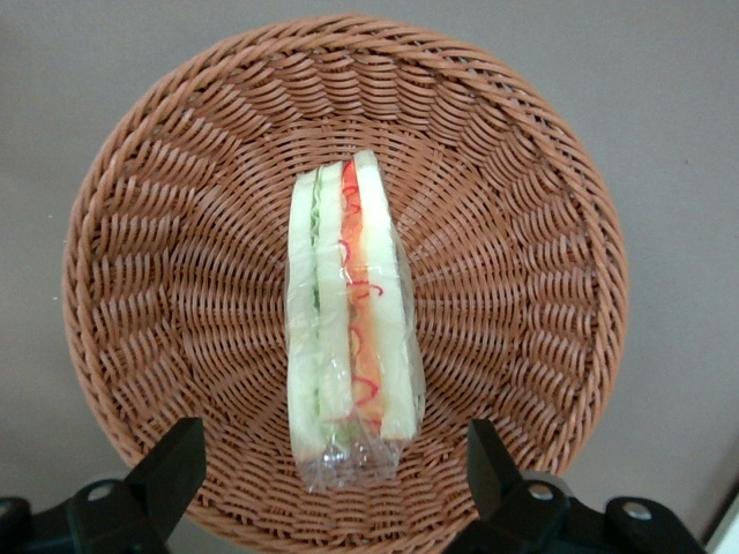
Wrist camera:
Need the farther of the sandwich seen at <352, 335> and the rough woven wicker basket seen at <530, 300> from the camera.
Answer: the rough woven wicker basket
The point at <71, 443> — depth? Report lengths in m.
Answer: around 0.308 meters
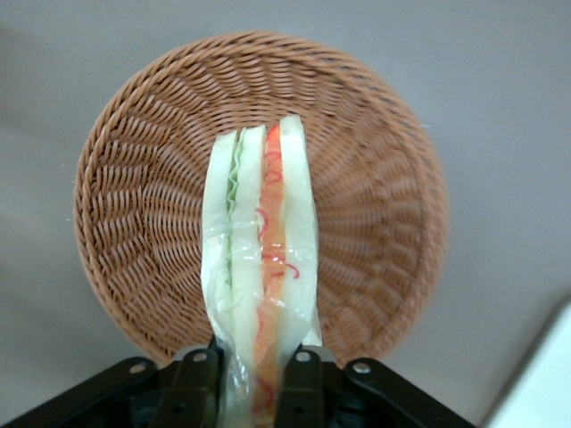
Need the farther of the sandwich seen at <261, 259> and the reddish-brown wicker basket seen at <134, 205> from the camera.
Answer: the reddish-brown wicker basket
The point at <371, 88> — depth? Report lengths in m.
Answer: around 0.237 meters
